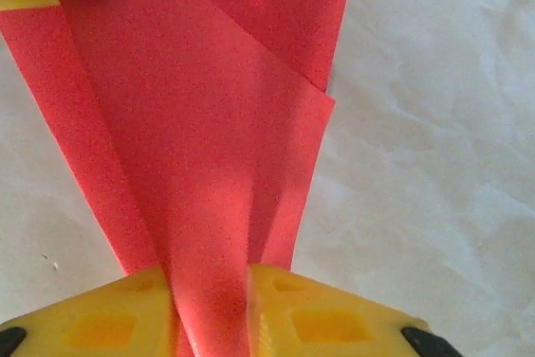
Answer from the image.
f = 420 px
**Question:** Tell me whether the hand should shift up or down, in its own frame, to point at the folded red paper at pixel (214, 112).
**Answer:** Up.

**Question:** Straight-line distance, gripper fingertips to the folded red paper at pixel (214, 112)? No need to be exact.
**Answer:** 4 cm.

